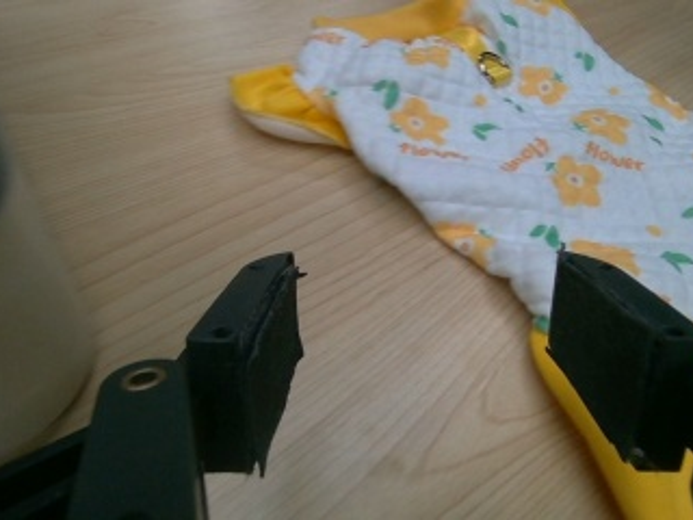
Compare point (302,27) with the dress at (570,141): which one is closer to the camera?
the dress at (570,141)
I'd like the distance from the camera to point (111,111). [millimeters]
It's roughly 234 mm from the lens.
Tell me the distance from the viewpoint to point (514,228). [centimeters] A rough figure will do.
Approximately 19 cm.
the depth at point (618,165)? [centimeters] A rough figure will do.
Roughly 21 cm from the viewpoint.
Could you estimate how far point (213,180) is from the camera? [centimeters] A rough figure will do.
Somewhere near 21 cm.
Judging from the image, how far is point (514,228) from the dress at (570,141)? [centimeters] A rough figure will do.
Straight line: 6 cm.
